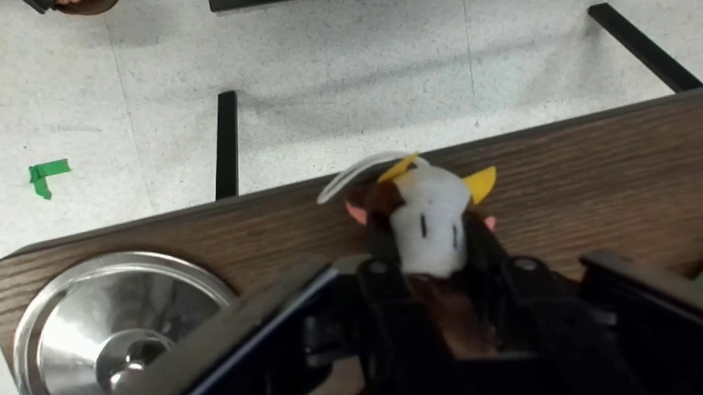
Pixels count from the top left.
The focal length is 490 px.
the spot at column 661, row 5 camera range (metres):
0.881
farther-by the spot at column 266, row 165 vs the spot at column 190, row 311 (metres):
0.733
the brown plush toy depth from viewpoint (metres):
0.153
